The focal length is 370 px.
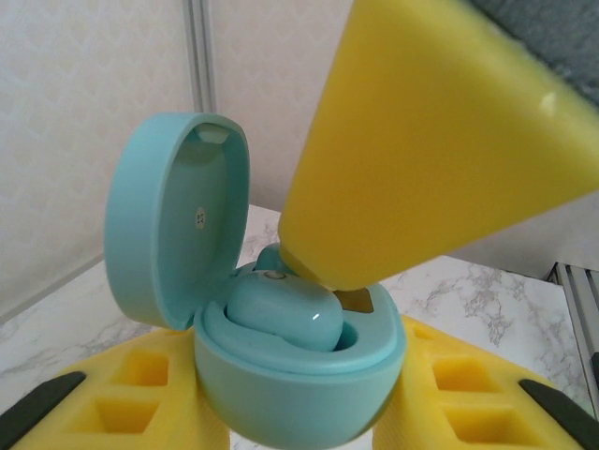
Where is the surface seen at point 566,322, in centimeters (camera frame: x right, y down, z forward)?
(38.4, 14.1, 51.5)

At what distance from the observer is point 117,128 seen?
0.615m

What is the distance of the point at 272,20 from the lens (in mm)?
657

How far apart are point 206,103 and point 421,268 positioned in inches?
21.59

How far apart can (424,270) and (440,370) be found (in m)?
0.576

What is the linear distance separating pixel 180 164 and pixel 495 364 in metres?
0.069

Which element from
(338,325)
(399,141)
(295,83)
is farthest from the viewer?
(295,83)

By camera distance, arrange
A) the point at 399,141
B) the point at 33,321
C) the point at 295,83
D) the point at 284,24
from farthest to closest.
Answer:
the point at 295,83
the point at 284,24
the point at 33,321
the point at 399,141

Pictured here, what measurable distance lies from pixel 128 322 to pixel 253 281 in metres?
0.496

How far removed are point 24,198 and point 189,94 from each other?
0.378 m

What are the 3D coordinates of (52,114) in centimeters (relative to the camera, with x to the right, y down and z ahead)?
(-34.5, -15.4, 50.9)

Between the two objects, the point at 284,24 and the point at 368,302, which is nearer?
the point at 368,302

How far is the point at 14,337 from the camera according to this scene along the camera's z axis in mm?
465

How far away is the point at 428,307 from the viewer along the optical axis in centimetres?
53.5

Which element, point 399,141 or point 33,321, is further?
point 33,321

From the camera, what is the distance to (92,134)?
57.4cm

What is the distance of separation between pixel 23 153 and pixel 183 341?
556mm

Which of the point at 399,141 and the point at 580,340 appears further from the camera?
the point at 580,340

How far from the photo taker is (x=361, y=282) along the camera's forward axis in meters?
0.060

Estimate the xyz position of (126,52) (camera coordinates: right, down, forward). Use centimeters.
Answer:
(-28.0, -28.2, 59.3)

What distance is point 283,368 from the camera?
52 millimetres

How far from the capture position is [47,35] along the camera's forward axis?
0.477 m

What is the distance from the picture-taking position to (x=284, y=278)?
6.8cm
